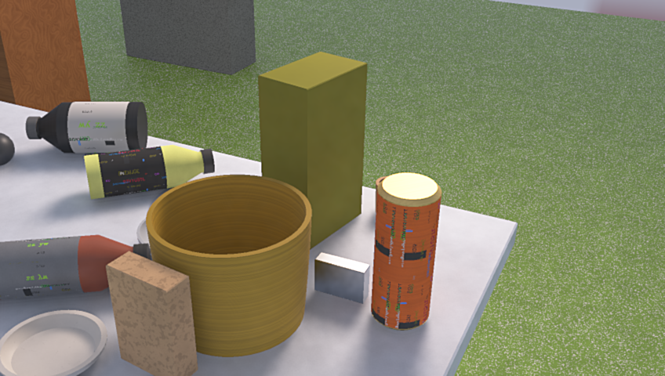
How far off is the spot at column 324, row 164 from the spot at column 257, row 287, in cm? 19 centimeters.
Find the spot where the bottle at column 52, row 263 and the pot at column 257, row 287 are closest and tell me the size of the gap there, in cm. 2 centimeters.
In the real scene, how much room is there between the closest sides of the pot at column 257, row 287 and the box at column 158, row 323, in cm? 1 centimeter.
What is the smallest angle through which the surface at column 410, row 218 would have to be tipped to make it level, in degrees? 90°.
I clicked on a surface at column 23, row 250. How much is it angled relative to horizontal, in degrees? 17°.
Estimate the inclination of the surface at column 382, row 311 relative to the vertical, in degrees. 0°.
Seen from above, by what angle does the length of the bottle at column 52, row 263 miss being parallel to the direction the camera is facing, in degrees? 80°.
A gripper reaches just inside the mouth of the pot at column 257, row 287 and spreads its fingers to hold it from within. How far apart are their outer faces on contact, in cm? 13 centimeters.
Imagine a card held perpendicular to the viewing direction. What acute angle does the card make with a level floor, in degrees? 62°.
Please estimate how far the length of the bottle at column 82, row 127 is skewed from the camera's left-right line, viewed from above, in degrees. 3°.
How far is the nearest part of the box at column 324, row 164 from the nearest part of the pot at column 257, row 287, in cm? 5 centimeters.
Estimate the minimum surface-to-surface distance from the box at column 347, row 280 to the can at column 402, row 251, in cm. 1 centimeter.
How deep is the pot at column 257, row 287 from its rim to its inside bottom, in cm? 10 centimeters.
